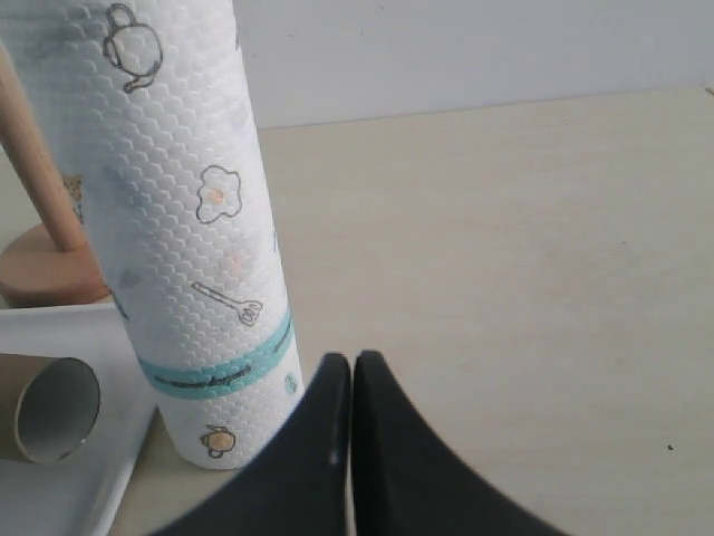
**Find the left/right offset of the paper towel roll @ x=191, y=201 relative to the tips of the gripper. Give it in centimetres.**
left 6.1

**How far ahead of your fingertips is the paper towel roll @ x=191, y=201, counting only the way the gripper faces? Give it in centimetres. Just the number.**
10.3

